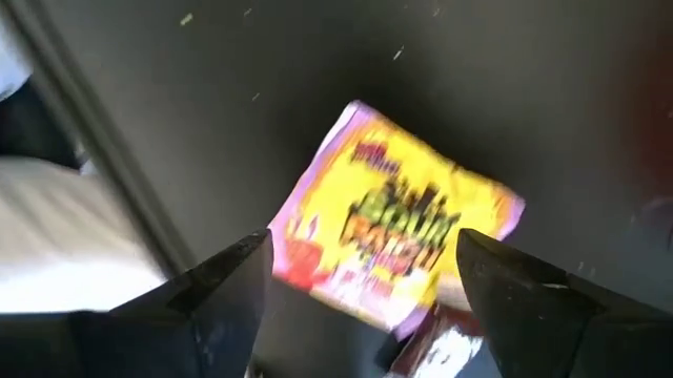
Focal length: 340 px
left or right for the brown wrapper at pixel (447, 352)
right
With 3 cm more along my pointing direction, would I still be short of the brown wrapper at pixel (447, 352)? (yes/no)
no
To have my jaws aim straight at the brown wrapper at pixel (447, 352), which way in my camera view: up or down?
down
